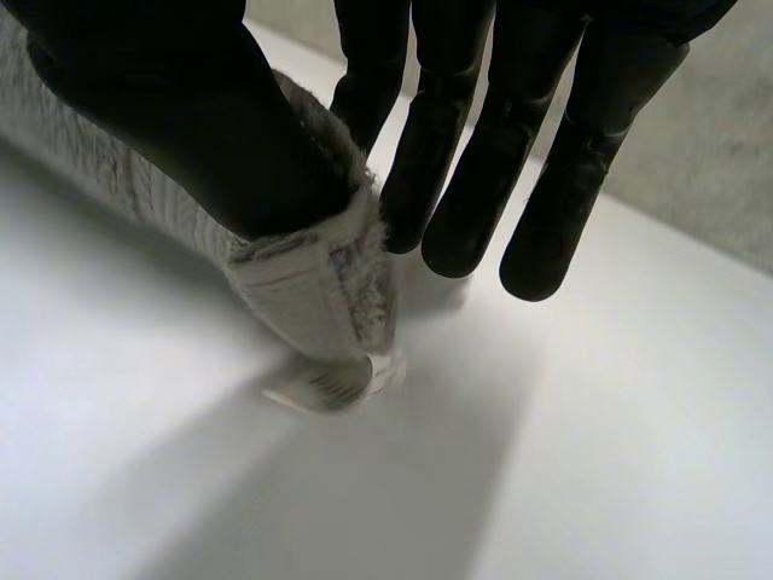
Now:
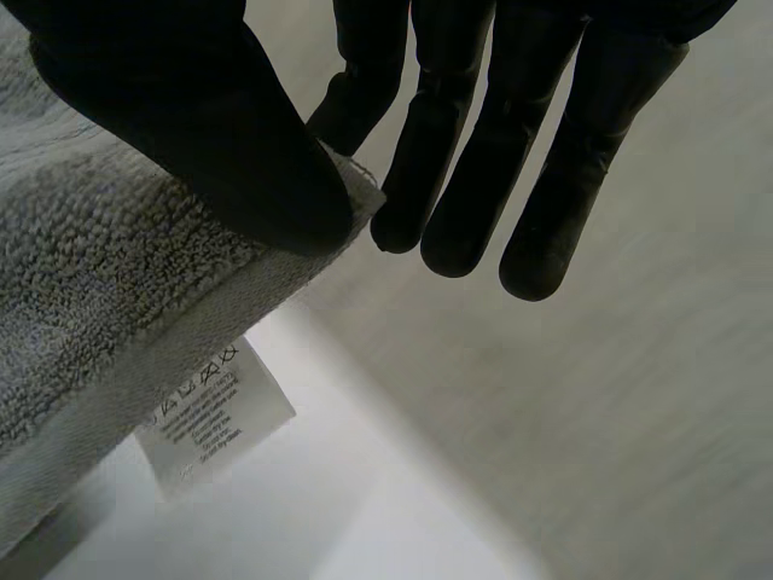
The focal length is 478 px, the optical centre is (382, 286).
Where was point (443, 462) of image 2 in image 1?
[709, 236]
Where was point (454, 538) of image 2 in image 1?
[754, 294]
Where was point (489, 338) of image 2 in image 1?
[743, 83]
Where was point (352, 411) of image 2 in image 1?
[602, 208]
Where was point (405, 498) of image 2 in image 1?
[689, 267]
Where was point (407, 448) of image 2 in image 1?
[668, 232]
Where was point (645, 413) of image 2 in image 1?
out of view
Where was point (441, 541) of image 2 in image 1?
[743, 298]
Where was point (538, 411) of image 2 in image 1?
out of view
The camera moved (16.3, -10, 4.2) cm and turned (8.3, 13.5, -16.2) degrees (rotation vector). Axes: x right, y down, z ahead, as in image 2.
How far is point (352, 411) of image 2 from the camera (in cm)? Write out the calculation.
Match in image 1: (602, 208)
Lens distortion: small
Without the rotation = (602, 208) rotated by (-8.3, -13.5, 16.2) degrees = (480, 325)
Disparity in x = 480 - 352 = 128 px
Pixels from centre = 480 - 382 = 98 px
Depth = (focal length * move right - pixels from centre * move ahead) / disparity = (478 * 16.3 - 98 * 4.2) / 128 = (7791.4 - 411.6) / 128 = 7379.8 / 128 = 57.7 cm
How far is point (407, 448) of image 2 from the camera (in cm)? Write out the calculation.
Match in image 1: (668, 232)
Lens distortion: small
Without the rotation = (668, 232) rotated by (-8.3, -13.5, 16.2) degrees = (528, 362)
Disparity in x = 528 - 407 = 121 px
Pixels from centre = 528 - 382 = 146 px
Depth = (focal length * move right - pixels from centre * move ahead) / disparity = (478 * 16.3 - 146 * 4.2) / 121 = (7791.4 - 613.2) / 121 = 7178.2 / 121 = 59.3 cm
